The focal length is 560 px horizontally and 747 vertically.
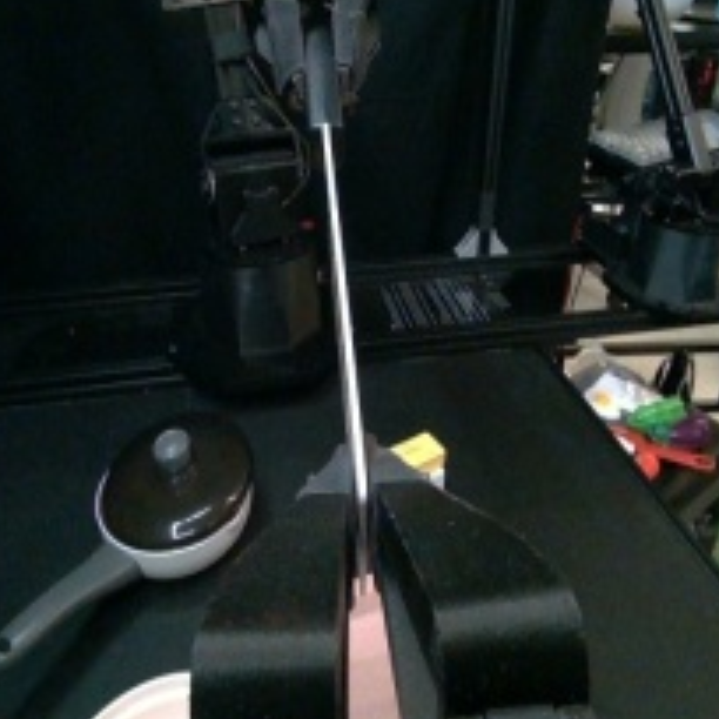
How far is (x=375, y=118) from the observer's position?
2.504 feet

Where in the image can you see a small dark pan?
(170, 502)

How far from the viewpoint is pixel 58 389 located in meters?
0.585

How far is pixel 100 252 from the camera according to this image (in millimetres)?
747

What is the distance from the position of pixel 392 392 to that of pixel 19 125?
0.521 m

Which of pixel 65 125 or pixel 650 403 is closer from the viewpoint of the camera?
pixel 65 125

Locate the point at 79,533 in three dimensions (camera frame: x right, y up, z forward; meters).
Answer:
(-0.228, -0.107, 0.439)

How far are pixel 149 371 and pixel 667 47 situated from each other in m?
0.650

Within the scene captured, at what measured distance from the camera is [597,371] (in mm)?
969

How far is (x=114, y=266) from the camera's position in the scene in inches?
29.87

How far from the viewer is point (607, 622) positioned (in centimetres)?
38.7

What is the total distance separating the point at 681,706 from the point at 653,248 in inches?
20.09

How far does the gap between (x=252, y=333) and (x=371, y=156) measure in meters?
0.303

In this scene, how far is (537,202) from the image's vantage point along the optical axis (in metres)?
0.839

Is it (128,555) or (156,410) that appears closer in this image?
(128,555)

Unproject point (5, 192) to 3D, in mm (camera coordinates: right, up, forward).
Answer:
(-451, 160, 692)

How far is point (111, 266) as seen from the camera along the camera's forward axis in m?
0.758

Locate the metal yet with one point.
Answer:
(347, 350)
